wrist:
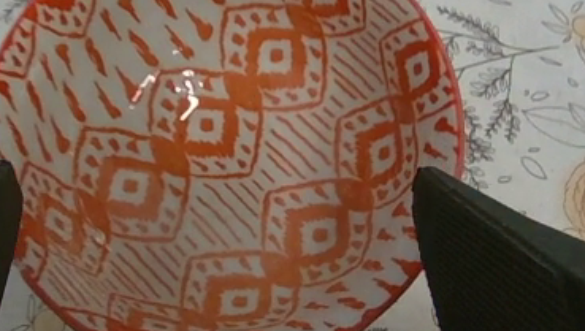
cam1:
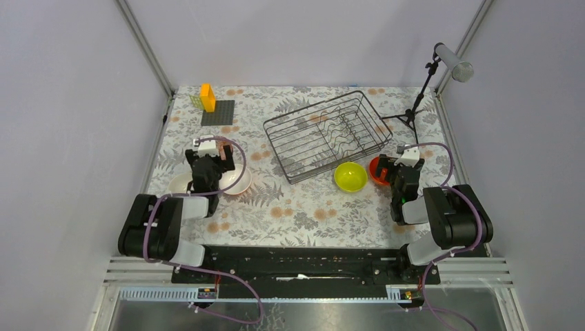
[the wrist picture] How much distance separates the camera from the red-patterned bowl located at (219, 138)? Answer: 21.0 centimetres.
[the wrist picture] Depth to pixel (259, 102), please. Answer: 21.1 centimetres.
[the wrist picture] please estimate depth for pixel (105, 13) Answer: 18.6 centimetres.
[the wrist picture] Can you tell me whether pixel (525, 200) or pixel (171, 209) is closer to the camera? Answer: Pixel (171, 209).
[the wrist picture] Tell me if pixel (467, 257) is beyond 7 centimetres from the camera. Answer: Yes.
